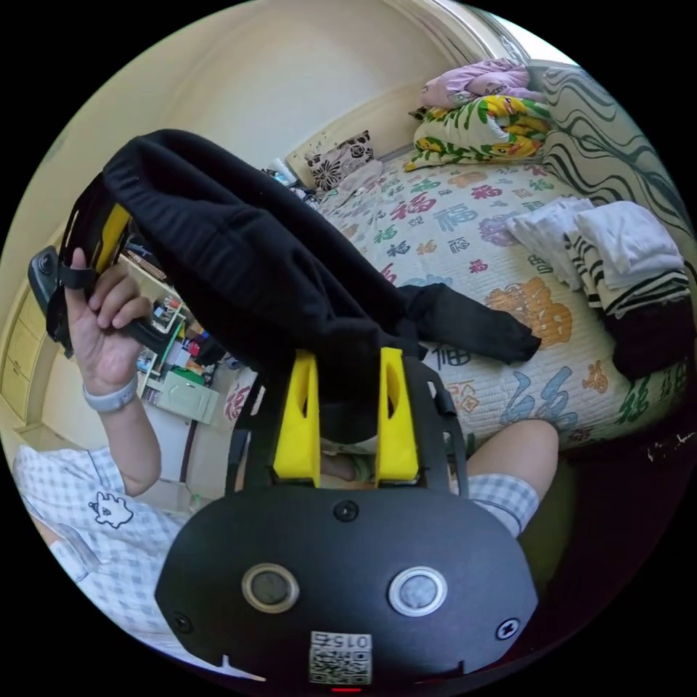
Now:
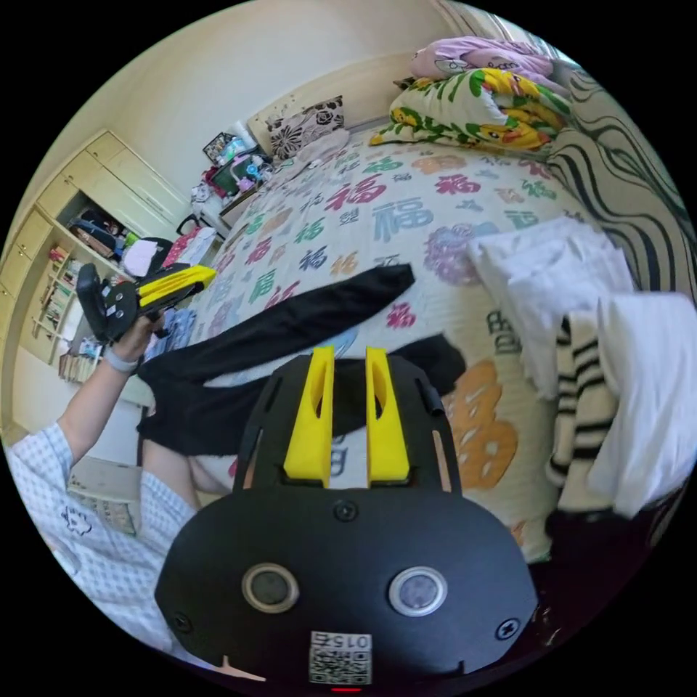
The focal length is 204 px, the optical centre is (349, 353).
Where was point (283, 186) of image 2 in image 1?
[335, 211]
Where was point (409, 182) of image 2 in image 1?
[451, 195]
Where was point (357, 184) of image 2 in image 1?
[411, 200]
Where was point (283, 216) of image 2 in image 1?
[351, 230]
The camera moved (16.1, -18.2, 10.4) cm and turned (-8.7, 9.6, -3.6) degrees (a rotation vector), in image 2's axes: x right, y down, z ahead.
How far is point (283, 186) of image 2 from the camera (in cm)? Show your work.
In image 1: (335, 211)
Lens distortion: too large to triangulate
Depth ~ 88.6 cm
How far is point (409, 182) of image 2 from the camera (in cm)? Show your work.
In image 1: (451, 195)
Lens distortion: too large to triangulate
Depth ~ 41.7 cm
